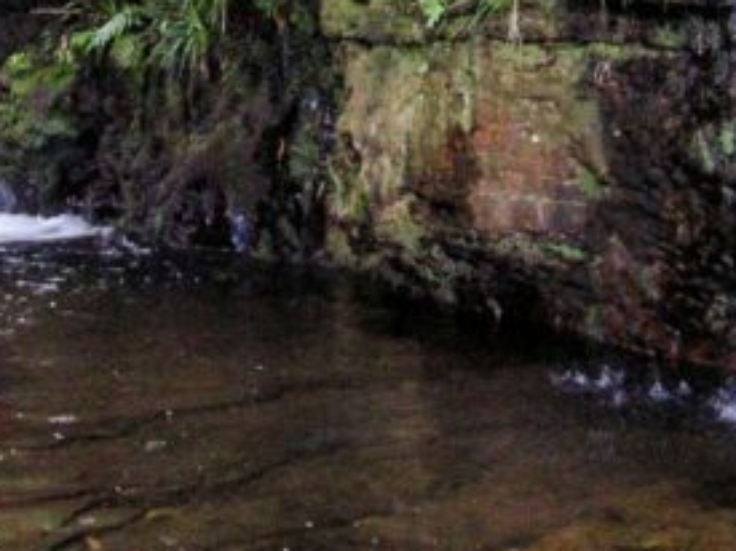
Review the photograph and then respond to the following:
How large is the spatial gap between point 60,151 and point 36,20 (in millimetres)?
1062

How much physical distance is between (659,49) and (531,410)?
183 centimetres

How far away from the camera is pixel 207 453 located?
17.9 feet

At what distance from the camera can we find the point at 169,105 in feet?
33.0

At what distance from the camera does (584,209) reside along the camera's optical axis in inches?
272

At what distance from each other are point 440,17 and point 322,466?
2.87 m

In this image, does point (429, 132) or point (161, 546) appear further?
point (429, 132)

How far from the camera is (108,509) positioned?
4832mm

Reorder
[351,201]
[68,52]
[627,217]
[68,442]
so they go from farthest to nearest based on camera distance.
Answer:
[68,52], [351,201], [627,217], [68,442]

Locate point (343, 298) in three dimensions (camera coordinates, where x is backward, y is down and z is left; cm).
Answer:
(-815, 13, 15)

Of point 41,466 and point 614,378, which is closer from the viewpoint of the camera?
point 41,466

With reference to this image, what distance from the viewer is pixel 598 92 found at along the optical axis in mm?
6777

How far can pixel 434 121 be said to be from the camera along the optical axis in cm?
747

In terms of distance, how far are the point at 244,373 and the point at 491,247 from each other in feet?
5.03

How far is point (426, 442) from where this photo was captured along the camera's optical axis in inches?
222

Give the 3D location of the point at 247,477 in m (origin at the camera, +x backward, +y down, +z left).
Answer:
(-5.20, 0.75, 0.45)

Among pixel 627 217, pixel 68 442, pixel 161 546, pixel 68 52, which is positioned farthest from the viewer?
pixel 68 52

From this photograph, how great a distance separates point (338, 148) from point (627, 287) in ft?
7.76

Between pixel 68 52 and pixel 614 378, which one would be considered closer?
pixel 614 378

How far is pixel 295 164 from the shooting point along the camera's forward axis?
9227mm

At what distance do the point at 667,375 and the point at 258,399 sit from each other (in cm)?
187

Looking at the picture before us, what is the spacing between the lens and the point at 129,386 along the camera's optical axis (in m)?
6.42

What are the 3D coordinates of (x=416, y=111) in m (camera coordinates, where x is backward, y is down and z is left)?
(-7.58, -0.90, -0.25)
